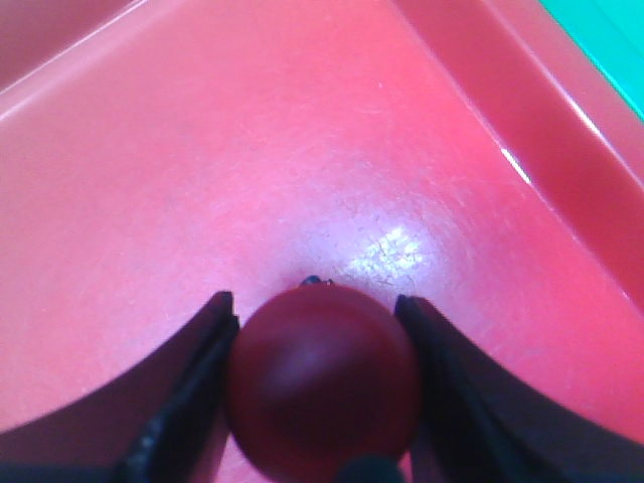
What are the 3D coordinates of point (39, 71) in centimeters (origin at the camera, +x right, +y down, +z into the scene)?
(-10.6, -5.5, 18.6)

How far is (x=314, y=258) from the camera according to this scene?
170mm

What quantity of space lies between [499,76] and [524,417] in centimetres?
12.0

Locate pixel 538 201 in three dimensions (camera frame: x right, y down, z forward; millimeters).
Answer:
(74, -6, 170)

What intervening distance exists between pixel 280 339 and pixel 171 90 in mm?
125

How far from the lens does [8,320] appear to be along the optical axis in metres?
0.17

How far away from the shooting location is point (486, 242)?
6.65 inches

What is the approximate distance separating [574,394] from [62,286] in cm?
17.4

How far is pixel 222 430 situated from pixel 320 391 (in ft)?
0.10

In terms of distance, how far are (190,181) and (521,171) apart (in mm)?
116

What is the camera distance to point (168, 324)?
16.9 centimetres

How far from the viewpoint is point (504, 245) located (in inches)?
6.63

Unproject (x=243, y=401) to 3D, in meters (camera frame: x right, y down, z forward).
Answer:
(-0.015, 0.034, 0.094)

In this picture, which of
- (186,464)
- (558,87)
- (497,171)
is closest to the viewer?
(186,464)

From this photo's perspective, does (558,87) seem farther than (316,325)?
Yes

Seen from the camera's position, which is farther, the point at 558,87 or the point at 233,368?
the point at 558,87

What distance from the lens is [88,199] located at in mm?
178

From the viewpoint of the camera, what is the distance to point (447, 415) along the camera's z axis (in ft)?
0.28

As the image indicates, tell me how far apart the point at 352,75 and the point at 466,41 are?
4.1cm

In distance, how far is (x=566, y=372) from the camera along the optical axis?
0.16 meters

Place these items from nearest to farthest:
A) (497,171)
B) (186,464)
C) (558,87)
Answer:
(186,464) → (558,87) → (497,171)

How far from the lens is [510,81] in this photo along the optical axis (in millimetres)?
158

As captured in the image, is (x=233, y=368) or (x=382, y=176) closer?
(x=233, y=368)
